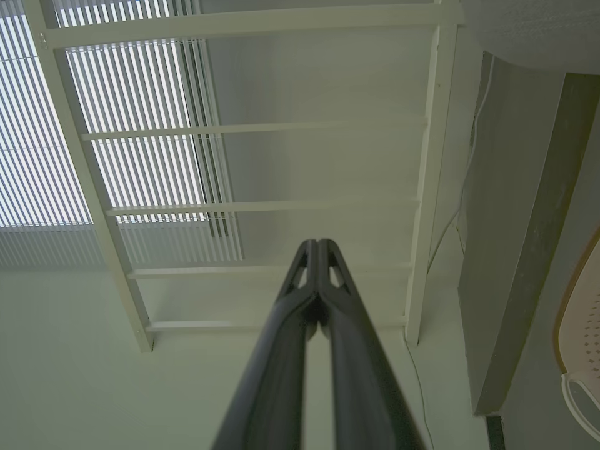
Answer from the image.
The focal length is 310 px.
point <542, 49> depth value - 9.9 inches
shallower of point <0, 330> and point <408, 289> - point <408, 289>
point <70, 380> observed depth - 39.2 inches
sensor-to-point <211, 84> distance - 31.4 inches
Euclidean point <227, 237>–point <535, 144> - 35.1 inches
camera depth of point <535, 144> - 23.0 inches
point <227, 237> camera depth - 41.7 inches
